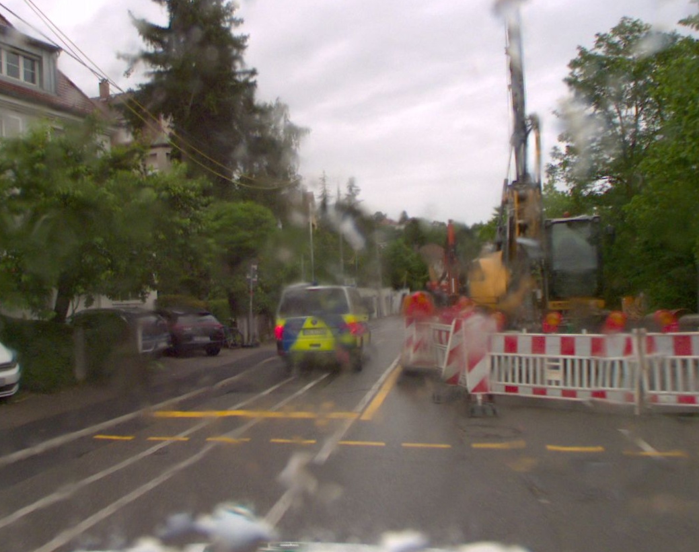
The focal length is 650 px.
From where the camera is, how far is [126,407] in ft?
31.2

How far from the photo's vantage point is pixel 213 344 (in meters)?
18.9

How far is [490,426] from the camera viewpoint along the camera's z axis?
27.4 feet

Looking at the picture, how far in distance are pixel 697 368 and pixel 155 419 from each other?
10794mm

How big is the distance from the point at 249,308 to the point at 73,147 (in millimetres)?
13879

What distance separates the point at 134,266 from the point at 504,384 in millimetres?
7397

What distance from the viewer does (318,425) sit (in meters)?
8.07

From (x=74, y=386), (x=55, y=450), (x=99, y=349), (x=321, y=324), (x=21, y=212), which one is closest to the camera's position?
(x=55, y=450)

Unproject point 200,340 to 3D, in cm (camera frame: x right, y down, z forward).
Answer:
(-459, 190, 1880)

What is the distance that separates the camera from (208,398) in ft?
35.6

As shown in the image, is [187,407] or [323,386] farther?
[323,386]

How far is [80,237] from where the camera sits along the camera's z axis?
35.7ft

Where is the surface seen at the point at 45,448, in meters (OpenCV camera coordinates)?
(-3.45, 1.92, 6.80)

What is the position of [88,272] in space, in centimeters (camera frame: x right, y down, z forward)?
(-518, -6, 1208)

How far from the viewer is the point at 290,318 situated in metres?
14.0

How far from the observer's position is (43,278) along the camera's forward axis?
11502mm

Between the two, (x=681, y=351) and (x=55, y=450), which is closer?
(x=55, y=450)

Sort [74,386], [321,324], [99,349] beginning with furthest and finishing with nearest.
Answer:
1. [321,324]
2. [99,349]
3. [74,386]

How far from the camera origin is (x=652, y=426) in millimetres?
8430

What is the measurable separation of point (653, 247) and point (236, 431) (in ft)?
80.8

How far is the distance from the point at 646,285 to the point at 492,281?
67.6ft

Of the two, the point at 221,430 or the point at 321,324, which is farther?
the point at 321,324

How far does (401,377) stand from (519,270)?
3.48m
